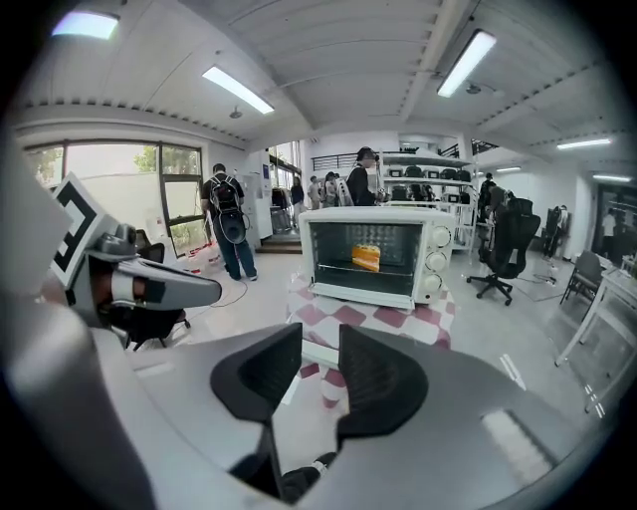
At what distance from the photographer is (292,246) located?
3.336m

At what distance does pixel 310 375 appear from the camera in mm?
413

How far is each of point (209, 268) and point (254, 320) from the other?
179.1 centimetres

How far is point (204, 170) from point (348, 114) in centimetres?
317.6

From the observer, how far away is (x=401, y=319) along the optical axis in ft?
1.164

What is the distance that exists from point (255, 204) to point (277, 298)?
2.574m

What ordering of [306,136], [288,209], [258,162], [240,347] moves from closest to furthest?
1. [240,347]
2. [306,136]
3. [258,162]
4. [288,209]

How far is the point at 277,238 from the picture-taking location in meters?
3.688

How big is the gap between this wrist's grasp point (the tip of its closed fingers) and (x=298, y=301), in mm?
395

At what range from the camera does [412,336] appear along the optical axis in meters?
0.297

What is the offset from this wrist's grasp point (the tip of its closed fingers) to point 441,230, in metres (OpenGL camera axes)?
(0.284, 0.095, -0.187)

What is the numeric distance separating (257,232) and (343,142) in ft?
12.728

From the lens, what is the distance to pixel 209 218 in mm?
2781

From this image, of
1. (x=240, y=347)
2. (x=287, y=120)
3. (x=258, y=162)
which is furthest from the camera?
(x=258, y=162)

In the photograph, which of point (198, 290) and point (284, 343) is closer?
point (284, 343)

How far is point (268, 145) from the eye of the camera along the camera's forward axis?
3025mm

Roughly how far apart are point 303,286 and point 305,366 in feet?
0.912

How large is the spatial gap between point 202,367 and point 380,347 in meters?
0.087

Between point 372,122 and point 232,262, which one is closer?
point 232,262

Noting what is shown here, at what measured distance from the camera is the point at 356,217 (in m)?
0.375

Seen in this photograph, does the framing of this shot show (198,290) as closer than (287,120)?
Yes

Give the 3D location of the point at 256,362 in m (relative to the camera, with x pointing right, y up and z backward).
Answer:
(-0.034, -0.058, -0.062)

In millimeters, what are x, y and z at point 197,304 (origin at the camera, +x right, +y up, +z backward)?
(-124, -55, -119)

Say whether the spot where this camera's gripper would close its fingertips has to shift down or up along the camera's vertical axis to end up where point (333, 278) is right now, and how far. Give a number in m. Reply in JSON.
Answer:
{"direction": "down", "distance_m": 0.047}

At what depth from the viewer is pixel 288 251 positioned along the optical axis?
3227 mm

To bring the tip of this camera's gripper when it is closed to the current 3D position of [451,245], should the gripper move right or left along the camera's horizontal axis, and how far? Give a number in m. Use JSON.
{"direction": "right", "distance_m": 0.320}

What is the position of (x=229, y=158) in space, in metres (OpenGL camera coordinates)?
(-2.086, 2.026, -2.763)
